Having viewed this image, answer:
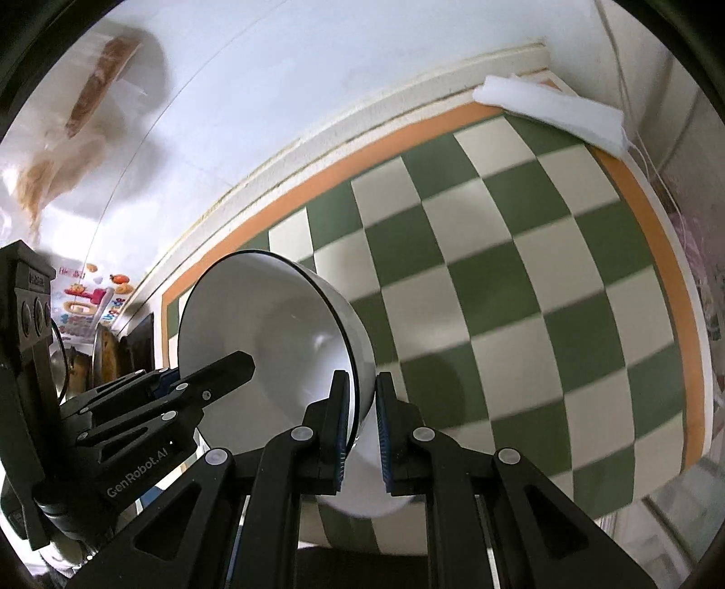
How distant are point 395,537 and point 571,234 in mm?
376

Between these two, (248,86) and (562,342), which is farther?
(248,86)

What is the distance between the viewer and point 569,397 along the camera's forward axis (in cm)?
19.6

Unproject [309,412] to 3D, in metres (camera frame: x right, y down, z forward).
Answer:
(-0.019, 0.038, 0.095)

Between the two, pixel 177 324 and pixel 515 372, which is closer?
pixel 515 372

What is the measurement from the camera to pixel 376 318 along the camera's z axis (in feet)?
0.98

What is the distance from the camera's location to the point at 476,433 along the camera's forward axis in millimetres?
232

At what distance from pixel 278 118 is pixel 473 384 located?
40.0cm

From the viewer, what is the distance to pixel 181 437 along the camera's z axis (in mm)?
84

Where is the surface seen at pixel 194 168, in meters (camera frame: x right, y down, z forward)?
(-0.259, -0.214, 0.340)

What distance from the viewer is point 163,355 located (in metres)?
0.54

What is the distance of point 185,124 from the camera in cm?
25.9

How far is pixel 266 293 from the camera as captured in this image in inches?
6.15

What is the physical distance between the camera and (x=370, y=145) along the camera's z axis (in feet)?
1.13

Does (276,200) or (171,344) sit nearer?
(276,200)

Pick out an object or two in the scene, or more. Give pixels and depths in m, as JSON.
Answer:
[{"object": "folded white cloth", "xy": [552, 111], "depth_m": 0.211}]

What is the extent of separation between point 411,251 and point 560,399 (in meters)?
0.21

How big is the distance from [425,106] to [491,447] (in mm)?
425
